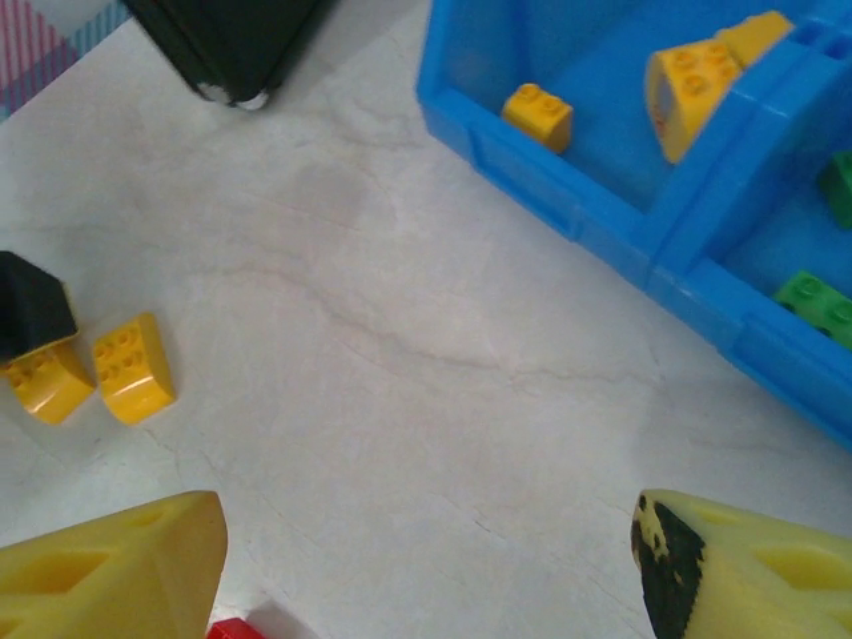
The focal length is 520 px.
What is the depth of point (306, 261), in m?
0.319
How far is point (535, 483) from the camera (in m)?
0.242
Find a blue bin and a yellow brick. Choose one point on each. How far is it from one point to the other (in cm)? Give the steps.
Blue bin: at (711, 232), depth ≈ 19.0 cm
Yellow brick: at (131, 365), depth ≈ 29.3 cm
Gap in the image plane ≈ 27.6 cm
Depth gap = 29.3 - 19.0 = 10.3 cm
Total distance = √(gap in the image plane² + depth gap²) = √(27.6² + 10.3²) = 29.5 cm
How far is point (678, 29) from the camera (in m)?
0.317
